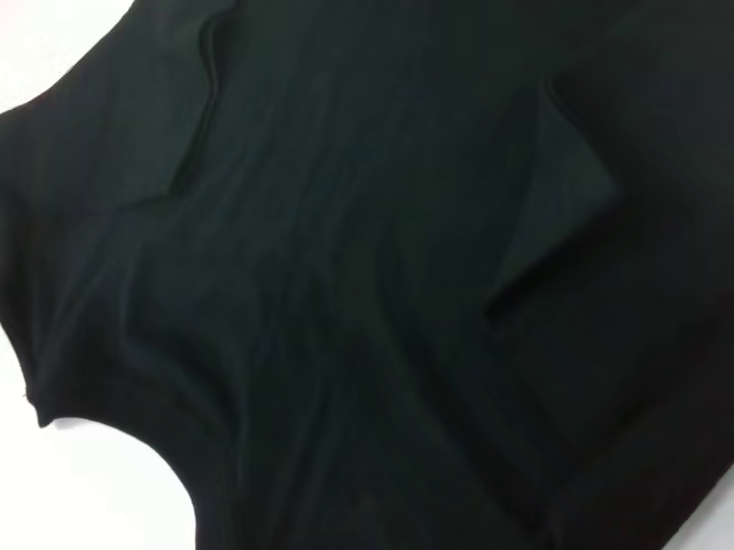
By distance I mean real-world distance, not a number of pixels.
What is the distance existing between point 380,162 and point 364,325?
0.077 meters

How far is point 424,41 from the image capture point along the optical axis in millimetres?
326

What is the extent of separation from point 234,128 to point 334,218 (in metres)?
0.107

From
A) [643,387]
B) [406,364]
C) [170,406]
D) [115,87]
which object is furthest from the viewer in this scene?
[115,87]

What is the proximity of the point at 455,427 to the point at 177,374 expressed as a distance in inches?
6.10

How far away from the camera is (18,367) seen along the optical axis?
425mm

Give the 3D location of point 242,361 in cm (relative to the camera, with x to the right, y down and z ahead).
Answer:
(-6.1, 3.9, 32.2)

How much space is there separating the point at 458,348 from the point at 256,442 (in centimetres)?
10.0

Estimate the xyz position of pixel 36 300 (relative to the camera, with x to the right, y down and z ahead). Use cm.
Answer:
(-21.2, 1.5, 44.1)

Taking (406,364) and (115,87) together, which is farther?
(115,87)

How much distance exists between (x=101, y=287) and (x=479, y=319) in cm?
24.2

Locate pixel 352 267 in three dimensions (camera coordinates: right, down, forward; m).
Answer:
(-0.010, -0.004, 0.306)

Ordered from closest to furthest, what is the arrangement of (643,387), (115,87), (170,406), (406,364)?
(643,387) < (406,364) < (170,406) < (115,87)

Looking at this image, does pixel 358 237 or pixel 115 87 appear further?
pixel 115 87

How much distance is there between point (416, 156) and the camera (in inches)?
12.07

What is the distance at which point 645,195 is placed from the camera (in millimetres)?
243

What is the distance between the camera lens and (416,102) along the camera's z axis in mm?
316

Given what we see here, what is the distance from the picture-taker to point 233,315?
33.6cm

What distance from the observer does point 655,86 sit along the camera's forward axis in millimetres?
255

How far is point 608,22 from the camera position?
0.911 feet

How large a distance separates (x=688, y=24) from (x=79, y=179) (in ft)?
1.236

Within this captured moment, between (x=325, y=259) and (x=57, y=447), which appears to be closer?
(x=325, y=259)

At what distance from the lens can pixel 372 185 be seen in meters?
0.313
